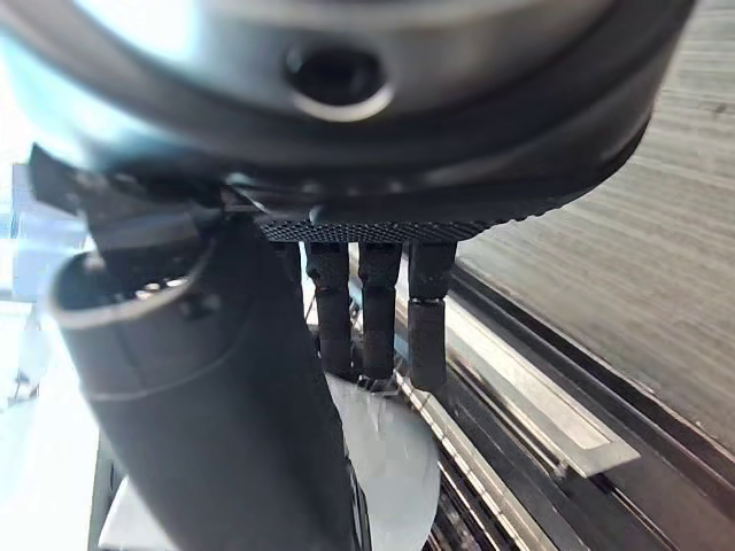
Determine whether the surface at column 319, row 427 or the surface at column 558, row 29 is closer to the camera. the surface at column 558, row 29
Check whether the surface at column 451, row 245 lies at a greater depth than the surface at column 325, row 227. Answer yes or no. yes
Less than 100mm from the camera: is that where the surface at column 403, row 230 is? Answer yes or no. yes
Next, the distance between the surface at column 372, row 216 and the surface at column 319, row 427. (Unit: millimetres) 43mm
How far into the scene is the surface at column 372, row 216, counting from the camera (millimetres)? 63mm
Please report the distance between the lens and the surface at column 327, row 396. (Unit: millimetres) 74mm
